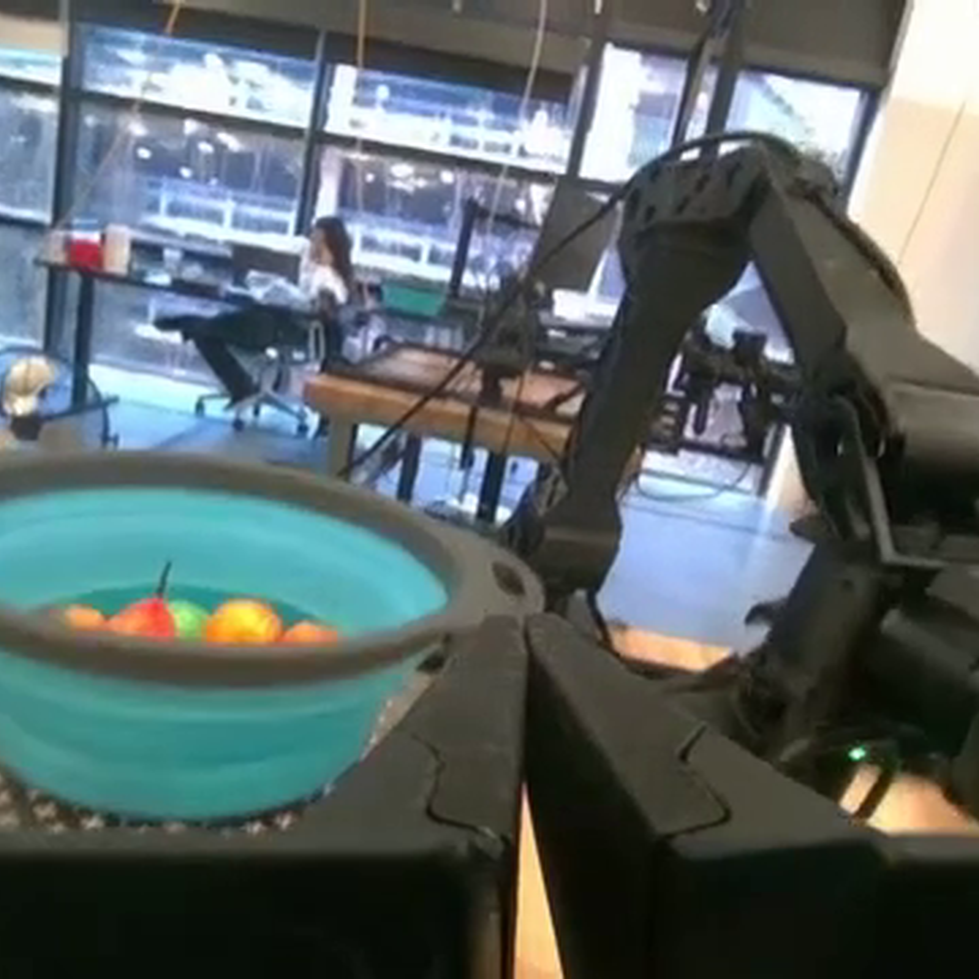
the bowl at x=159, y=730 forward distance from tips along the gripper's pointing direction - 12 centimeters
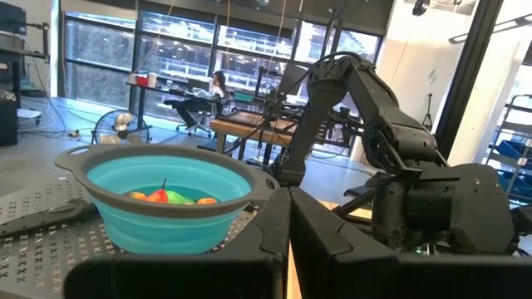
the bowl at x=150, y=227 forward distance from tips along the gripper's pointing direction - 11 centimeters
